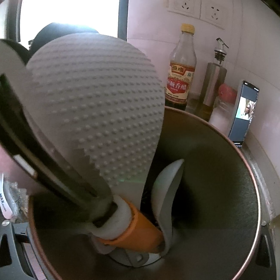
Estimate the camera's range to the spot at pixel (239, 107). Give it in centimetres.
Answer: Judging by eye, the spot at pixel (239, 107) is 20.0 cm from the camera.
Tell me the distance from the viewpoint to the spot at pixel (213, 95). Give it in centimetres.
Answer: The distance from the camera to the spot at pixel (213, 95) comes out to 30.2 cm.
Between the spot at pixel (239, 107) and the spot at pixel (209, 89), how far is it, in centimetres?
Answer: Straight-line distance, the spot at pixel (209, 89) to the spot at pixel (239, 107): 12.4 cm.
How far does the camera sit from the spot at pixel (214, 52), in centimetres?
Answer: The z-distance from the camera to the spot at pixel (214, 52) is 26.9 cm.
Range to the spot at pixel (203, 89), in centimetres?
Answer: The depth of the spot at pixel (203, 89) is 31.9 cm.
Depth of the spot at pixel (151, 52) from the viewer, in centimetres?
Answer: The spot at pixel (151, 52) lies at roughly 30.2 cm from the camera.
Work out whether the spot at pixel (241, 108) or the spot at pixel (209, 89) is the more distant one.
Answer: Between the spot at pixel (241, 108) and the spot at pixel (209, 89), the one lying at greater depth is the spot at pixel (209, 89).
